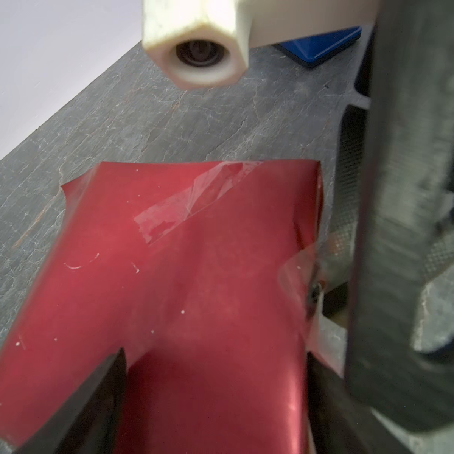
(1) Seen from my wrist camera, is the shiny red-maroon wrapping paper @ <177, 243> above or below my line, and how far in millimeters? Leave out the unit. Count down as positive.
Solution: -27
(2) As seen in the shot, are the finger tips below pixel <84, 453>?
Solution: no
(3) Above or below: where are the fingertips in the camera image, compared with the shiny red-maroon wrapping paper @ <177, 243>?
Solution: below
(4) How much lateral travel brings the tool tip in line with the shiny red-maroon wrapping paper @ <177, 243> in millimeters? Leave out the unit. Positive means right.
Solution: -13
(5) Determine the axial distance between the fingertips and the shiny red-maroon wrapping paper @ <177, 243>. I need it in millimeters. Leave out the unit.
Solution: 40
